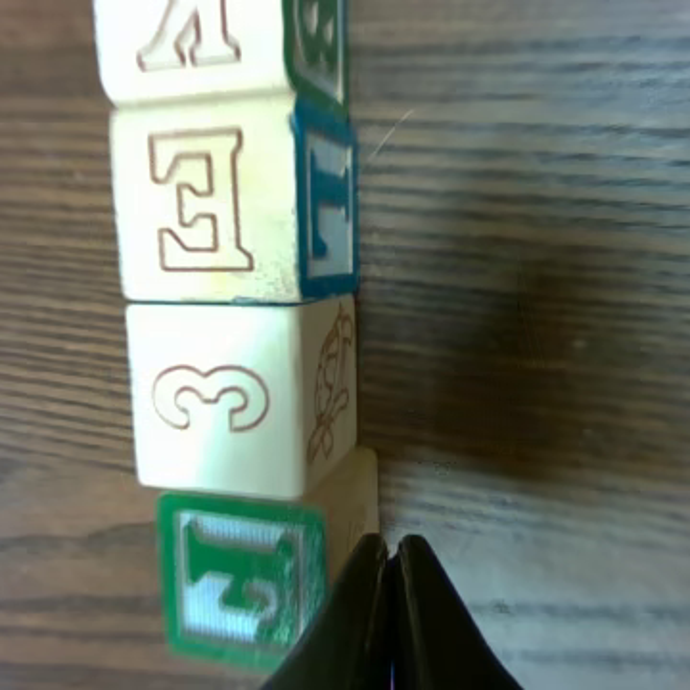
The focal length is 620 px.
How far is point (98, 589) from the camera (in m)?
0.147
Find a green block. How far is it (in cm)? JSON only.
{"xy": [244, 547], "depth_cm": 10.0}
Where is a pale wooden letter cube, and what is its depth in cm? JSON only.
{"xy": [184, 48], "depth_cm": 8.9}
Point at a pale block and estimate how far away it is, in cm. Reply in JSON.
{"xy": [244, 370], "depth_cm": 9.5}
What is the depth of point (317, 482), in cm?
10.2
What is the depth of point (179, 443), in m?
0.099
